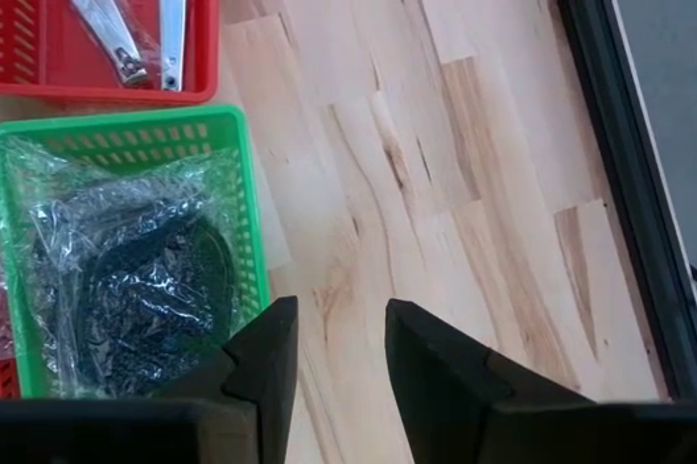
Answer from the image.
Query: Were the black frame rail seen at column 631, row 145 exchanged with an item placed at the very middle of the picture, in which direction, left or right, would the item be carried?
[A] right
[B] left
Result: A
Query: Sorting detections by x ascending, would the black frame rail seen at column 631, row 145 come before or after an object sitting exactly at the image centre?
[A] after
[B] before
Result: A
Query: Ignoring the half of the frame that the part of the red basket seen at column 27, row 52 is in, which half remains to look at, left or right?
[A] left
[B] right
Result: B
